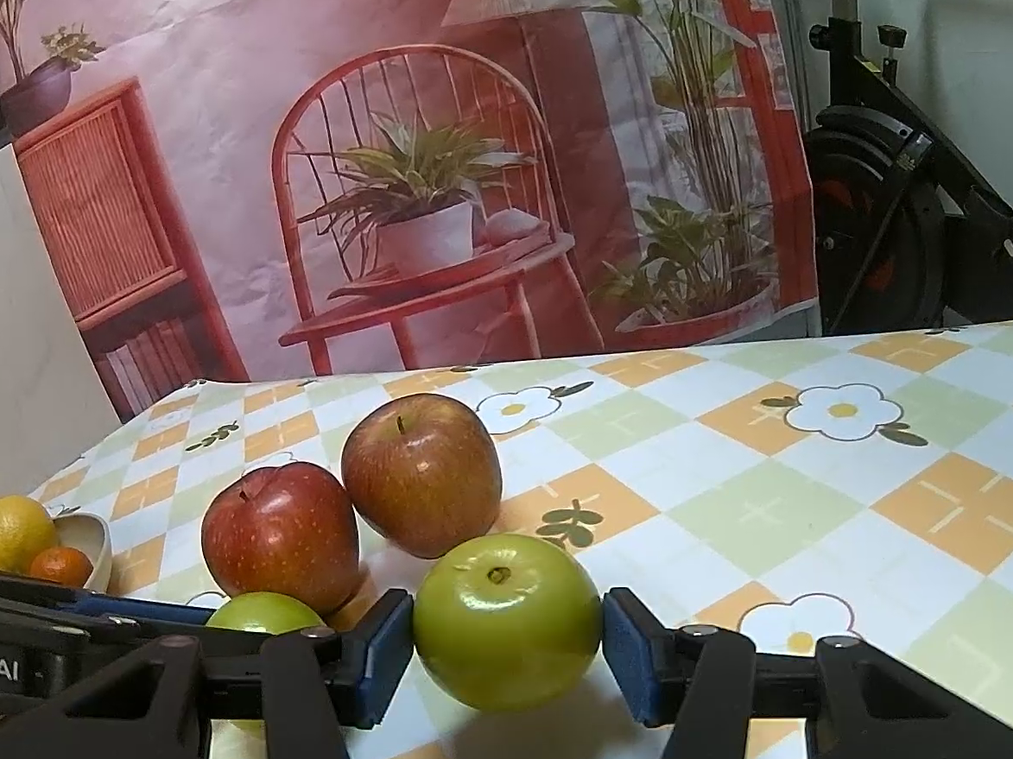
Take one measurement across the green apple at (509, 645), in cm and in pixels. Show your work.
Physical size ≈ 4.0 cm
Edges: (499, 535), (515, 709)
Apparent size = √((515 − 499)² + (709 − 535)²) = 175 px
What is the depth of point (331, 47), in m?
0.729
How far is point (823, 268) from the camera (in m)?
1.168
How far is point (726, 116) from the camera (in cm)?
94.3
